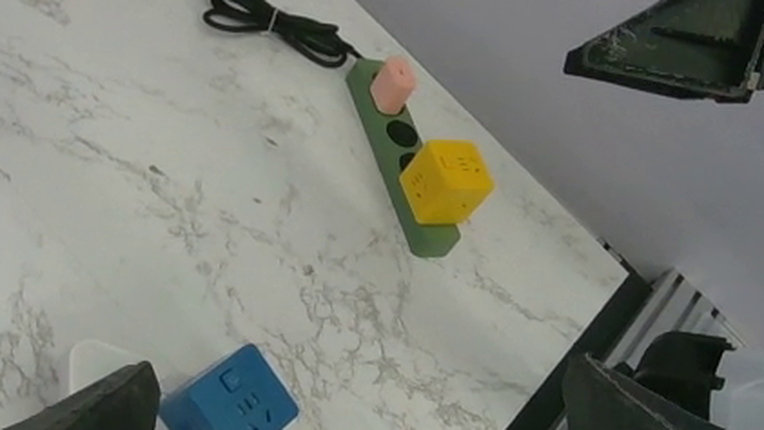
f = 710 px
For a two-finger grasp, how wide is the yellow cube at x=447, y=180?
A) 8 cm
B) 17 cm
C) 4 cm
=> A)
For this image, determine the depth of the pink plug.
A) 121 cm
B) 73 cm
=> B)
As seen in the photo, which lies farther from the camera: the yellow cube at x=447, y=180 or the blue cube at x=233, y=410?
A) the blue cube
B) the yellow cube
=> B)
